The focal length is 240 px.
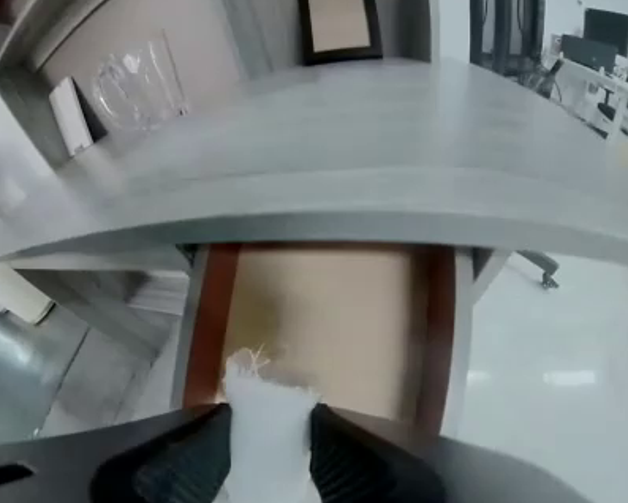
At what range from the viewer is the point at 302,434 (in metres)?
0.084

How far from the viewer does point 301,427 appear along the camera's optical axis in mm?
84

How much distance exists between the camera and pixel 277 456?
0.080m

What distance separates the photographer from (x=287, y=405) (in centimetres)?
8.5

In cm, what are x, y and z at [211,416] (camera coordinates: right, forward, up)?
(-4.0, 7.5, -6.6)

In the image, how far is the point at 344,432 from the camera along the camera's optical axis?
0.071m

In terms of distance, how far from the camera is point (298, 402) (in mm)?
86

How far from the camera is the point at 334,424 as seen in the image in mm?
78

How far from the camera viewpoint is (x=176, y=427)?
0.178 ft

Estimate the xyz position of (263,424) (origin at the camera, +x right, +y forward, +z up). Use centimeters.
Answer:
(-2.0, 8.2, -7.2)

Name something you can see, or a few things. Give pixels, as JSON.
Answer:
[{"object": "drawer", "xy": [325, 309]}]
